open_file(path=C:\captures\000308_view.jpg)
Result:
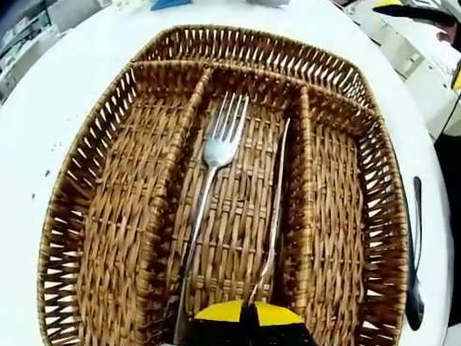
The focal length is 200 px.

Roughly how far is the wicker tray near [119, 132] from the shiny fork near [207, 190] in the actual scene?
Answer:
10.5 cm
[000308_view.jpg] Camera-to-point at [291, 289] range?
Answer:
9.2 cm
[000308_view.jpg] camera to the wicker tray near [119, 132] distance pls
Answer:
16.2 cm
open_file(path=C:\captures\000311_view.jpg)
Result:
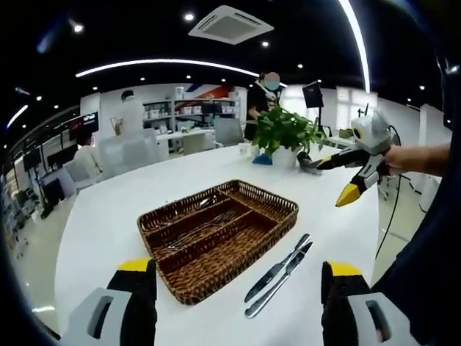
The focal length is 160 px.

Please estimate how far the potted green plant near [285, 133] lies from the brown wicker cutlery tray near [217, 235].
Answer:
55.1 cm
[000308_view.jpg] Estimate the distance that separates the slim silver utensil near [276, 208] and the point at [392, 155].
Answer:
11.2 cm
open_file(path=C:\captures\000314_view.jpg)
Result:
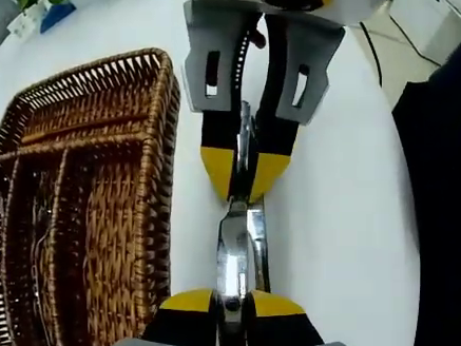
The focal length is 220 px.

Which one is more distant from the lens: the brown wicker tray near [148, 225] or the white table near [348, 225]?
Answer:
the white table
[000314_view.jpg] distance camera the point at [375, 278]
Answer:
15.0 cm
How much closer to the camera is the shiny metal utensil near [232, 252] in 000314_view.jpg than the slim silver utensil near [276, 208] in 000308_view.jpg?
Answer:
2.7 cm
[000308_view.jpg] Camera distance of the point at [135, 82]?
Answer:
16.8 cm
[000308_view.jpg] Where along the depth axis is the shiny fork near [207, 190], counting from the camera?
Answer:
14.3 cm
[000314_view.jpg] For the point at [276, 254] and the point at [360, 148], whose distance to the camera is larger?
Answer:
the point at [360, 148]
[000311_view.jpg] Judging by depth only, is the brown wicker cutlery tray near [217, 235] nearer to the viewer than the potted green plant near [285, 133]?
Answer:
yes
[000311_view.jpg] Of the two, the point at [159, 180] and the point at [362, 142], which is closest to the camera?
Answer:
the point at [362, 142]
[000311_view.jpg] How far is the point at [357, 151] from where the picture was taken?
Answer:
25.5 cm
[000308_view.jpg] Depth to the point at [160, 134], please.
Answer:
16.3 cm
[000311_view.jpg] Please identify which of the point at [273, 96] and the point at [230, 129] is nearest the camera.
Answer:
the point at [273, 96]
